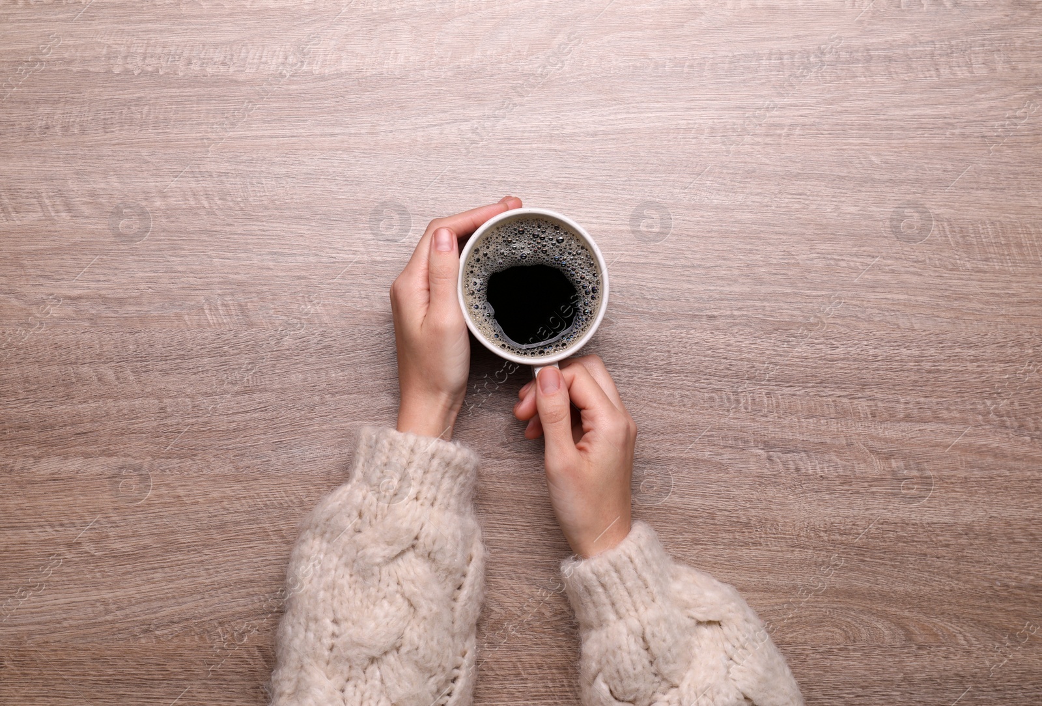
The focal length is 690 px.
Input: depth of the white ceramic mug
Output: 38.3 centimeters.
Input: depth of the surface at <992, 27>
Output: 46.8 centimeters.
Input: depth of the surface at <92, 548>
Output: 45.3 centimeters.
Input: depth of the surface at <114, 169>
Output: 46.6 centimeters.
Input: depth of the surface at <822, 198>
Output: 46.1 centimeters.
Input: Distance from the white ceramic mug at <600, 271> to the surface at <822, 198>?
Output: 18.5 centimeters.
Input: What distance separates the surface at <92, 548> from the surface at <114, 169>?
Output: 25.4 centimeters.
